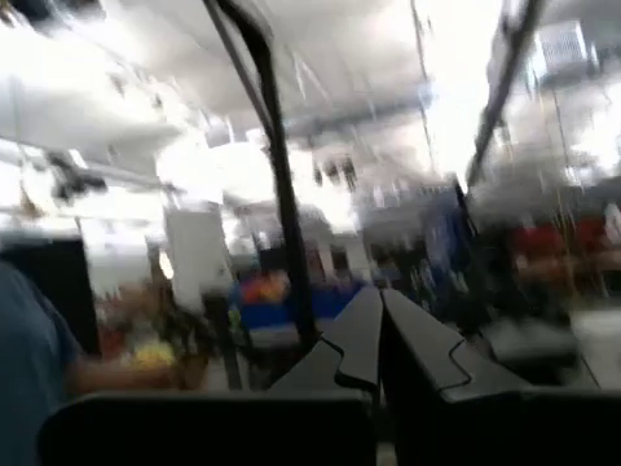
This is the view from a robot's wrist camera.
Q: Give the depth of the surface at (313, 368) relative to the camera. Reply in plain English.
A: Maybe 6.5 cm.
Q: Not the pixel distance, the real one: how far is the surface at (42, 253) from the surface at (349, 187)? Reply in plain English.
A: It's about 335.6 cm.
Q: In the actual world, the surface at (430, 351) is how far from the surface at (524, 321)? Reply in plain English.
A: Approximately 79.2 cm.
